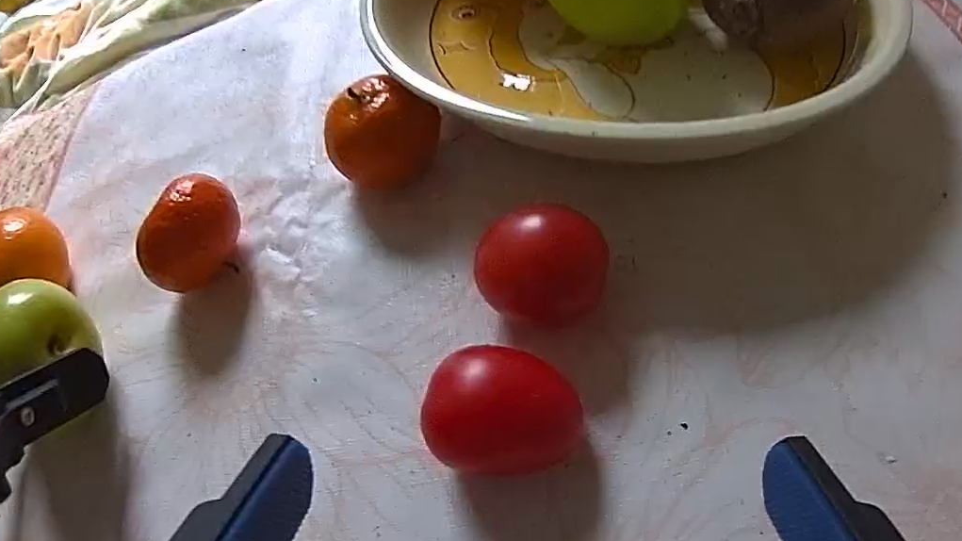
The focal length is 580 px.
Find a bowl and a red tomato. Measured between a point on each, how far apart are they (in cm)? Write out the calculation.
Bowl: at (687, 96), depth ≈ 17.6 cm
Red tomato: at (498, 411), depth ≈ 11.9 cm
Gap in the image plane ≈ 10.4 cm
Depth gap = 17.6 - 11.9 = 5.7 cm
Total distance = √(gap in the image plane² + depth gap²) = √(10.4² + 5.7²) = 11.9 cm
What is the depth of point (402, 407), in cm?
14.6
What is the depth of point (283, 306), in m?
0.167
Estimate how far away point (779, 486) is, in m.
0.101
